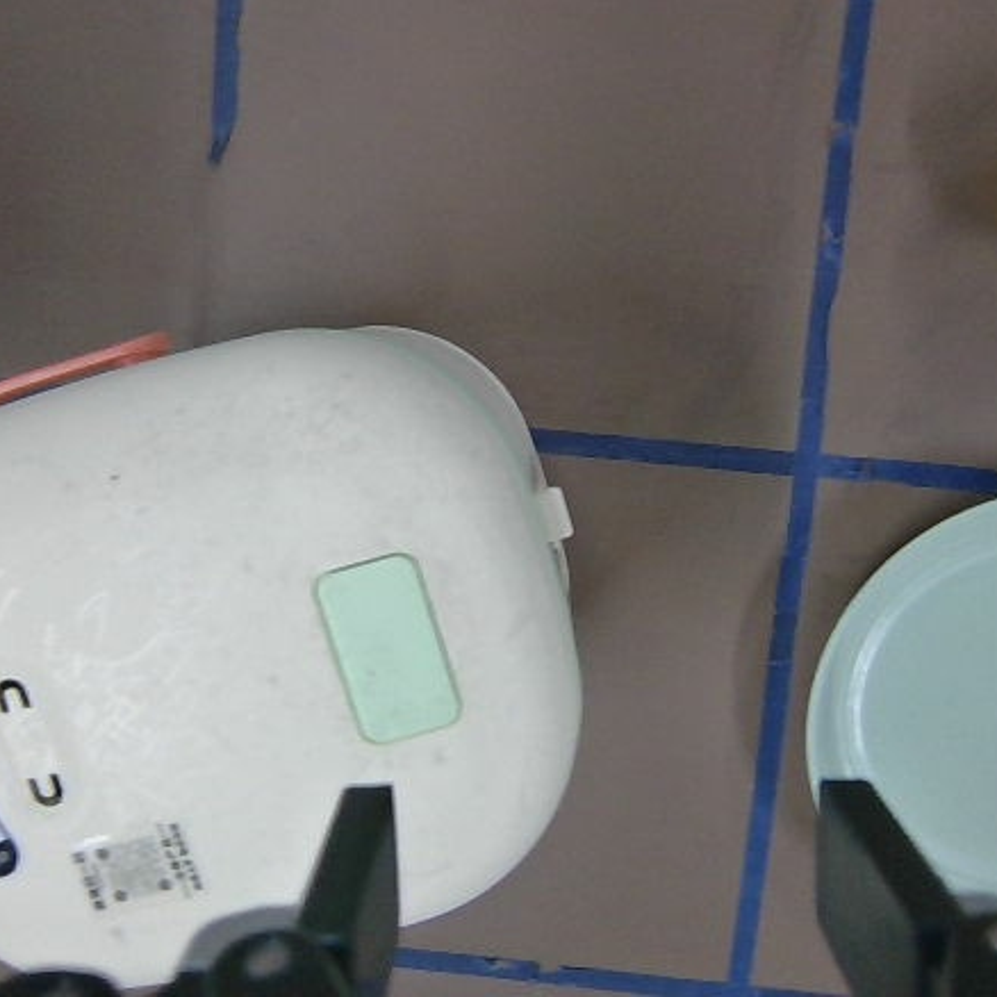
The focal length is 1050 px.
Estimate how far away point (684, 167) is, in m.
0.413
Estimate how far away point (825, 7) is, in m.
0.402
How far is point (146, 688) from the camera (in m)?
0.256
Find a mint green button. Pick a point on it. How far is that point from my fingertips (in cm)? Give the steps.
Where the fingertips would meet: pixel (606, 839), depth ≈ 16.0 cm
Mint green button: pixel (388, 643), depth ≈ 25.4 cm
Ahead = object depth - fingertip depth = 25.4 - 16.0 = 9.4 cm
Right of the fingertips ≈ -4.6 cm
Down from the fingertips ≈ -1.2 cm
Total distance = √(ahead² + right² + down²) = √(9.4² + (-4.6)² + (-1.2)²) = 10.5 cm
